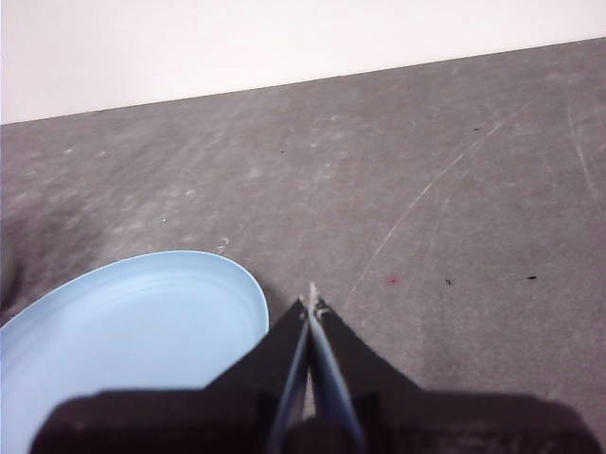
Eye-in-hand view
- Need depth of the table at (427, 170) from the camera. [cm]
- 41.7 cm
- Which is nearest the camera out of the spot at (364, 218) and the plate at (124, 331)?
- The plate at (124, 331)
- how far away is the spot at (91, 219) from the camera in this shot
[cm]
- 46.1 cm
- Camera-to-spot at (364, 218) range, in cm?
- 37.1 cm
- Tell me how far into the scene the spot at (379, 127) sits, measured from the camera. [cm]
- 52.7 cm
